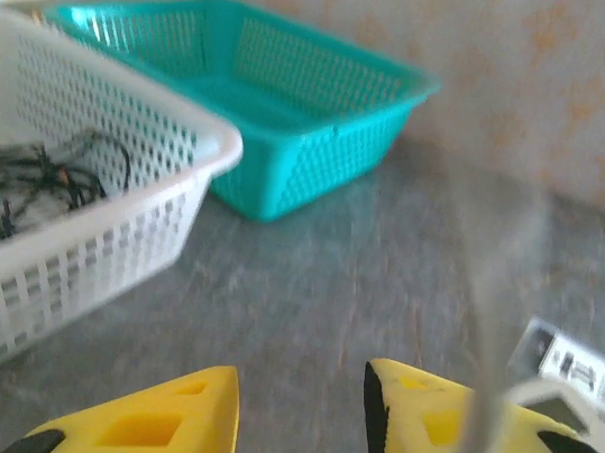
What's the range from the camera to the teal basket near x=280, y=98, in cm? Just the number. 58.3
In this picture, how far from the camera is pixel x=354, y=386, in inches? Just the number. 10.9
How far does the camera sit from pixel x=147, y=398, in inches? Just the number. 2.9
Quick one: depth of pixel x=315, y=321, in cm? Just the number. 31.3
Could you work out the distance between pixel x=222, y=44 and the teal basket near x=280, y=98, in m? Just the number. 0.119
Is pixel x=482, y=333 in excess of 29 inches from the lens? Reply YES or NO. NO
